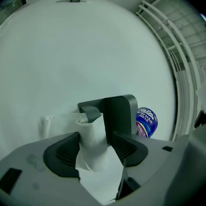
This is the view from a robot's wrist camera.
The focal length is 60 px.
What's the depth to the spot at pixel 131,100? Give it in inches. 3.5 inches
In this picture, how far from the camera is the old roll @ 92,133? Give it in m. 0.073 metres
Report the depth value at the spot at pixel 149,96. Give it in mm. 318 millimetres
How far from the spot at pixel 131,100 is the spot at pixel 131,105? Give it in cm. 0.9 centimetres
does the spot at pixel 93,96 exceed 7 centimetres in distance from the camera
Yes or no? yes
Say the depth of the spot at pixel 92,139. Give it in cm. 7.4 centimetres
